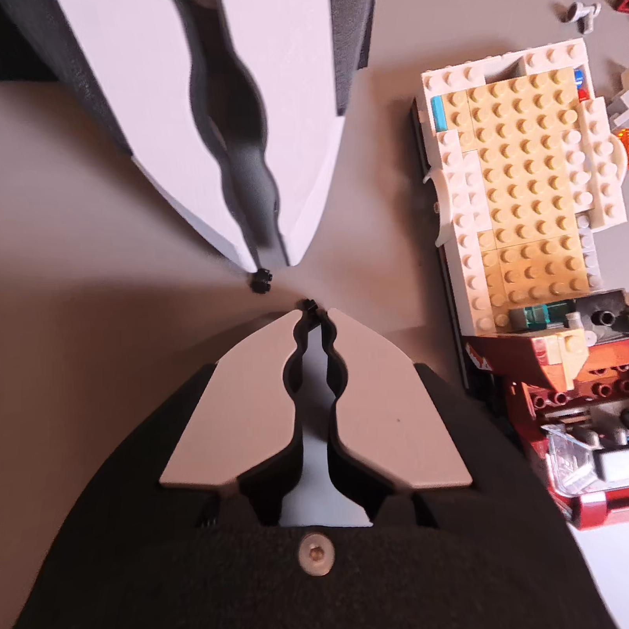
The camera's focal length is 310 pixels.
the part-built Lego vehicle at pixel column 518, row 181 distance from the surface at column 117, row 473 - 16.2 cm
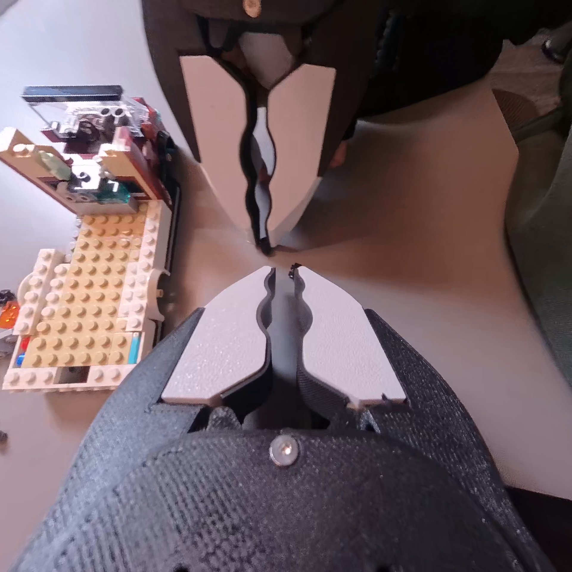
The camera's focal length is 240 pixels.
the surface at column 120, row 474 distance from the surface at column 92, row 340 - 9.9 cm
